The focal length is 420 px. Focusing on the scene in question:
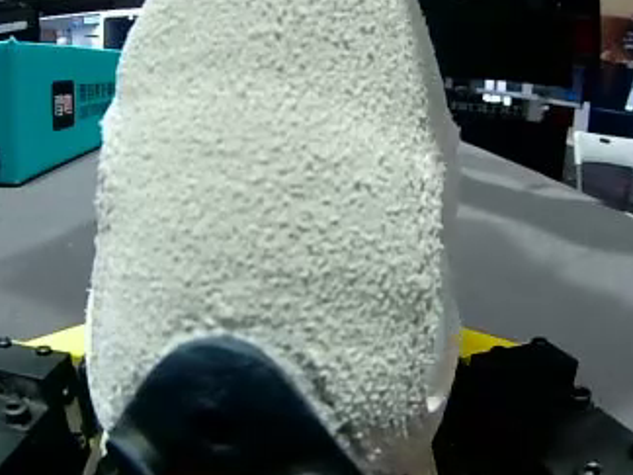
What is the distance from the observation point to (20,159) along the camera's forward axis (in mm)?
319

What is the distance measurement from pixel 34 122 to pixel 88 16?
200.65 inches

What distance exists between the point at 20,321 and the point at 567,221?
1.301 feet

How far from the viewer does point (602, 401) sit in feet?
0.397

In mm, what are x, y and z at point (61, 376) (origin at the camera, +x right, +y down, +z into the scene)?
(-49, 29, 67)

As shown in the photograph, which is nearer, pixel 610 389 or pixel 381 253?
pixel 381 253

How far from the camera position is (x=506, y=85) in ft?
8.429

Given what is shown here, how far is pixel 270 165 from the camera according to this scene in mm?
53

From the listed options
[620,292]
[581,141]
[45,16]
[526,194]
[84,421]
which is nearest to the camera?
[84,421]

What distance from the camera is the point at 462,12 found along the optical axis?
232.1 centimetres

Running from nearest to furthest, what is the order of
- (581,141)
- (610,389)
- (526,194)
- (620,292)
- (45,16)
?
(610,389)
(620,292)
(526,194)
(581,141)
(45,16)

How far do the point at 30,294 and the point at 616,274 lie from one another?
34.0 cm

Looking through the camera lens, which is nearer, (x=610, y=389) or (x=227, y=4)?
(x=227, y=4)

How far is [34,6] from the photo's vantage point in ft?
12.190

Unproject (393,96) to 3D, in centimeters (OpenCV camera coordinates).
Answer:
(1.1, -1.9, 5.5)

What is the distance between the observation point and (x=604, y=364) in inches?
5.56

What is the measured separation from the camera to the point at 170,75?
0.174ft

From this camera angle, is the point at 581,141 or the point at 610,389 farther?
the point at 581,141

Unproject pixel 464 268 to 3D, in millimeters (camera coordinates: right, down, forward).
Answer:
(87, 20, 235)

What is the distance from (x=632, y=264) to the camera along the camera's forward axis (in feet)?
0.766

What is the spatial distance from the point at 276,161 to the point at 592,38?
463.5 cm

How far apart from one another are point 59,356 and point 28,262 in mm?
170
